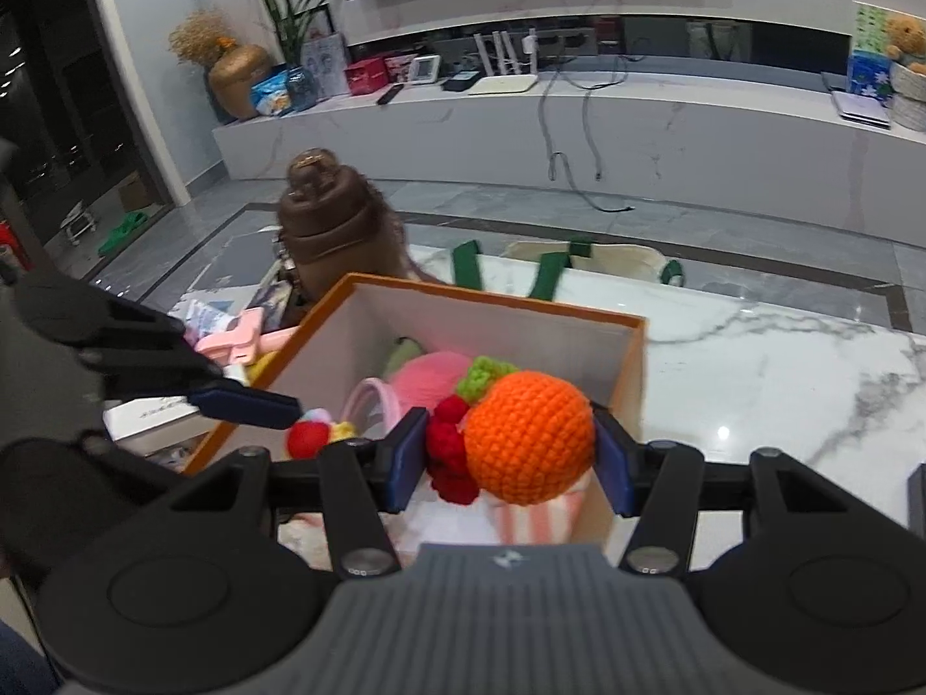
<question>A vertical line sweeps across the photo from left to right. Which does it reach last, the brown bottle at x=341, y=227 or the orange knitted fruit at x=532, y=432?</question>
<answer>the orange knitted fruit</answer>
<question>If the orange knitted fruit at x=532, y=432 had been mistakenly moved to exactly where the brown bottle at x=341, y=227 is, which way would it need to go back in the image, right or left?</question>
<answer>right</answer>
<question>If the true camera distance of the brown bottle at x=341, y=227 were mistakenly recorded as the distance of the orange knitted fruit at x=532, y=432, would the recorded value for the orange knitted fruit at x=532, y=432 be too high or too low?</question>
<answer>too high</answer>
